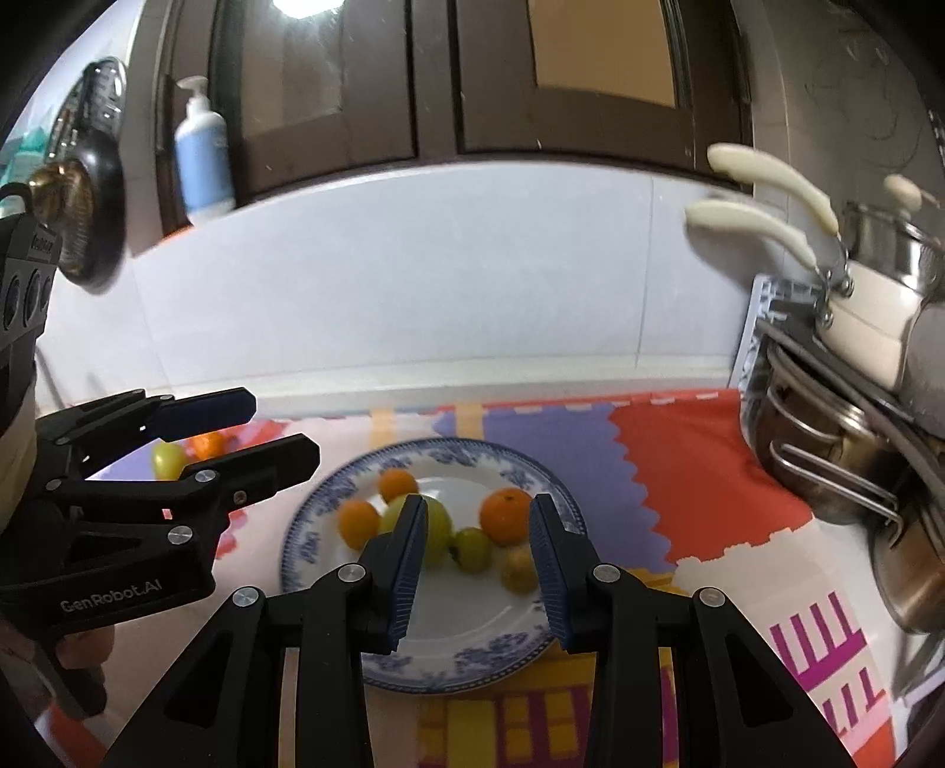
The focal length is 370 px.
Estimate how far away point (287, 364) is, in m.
0.357
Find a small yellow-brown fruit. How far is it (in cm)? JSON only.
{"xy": [518, 568], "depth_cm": 20.8}
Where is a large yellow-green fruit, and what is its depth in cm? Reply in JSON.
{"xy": [437, 524], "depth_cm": 21.6}
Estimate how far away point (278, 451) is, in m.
0.113
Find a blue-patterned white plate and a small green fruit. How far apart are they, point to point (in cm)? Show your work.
Blue-patterned white plate: at (472, 656), depth ≈ 16.9 cm
Small green fruit: at (472, 549), depth ≈ 21.6 cm
Gap in the image plane ≈ 5.0 cm
Depth gap = 21.6 - 16.9 = 4.7 cm
Total distance = √(gap in the image plane² + depth gap²) = √(5.0² + 4.7²) = 6.9 cm
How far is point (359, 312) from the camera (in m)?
0.328
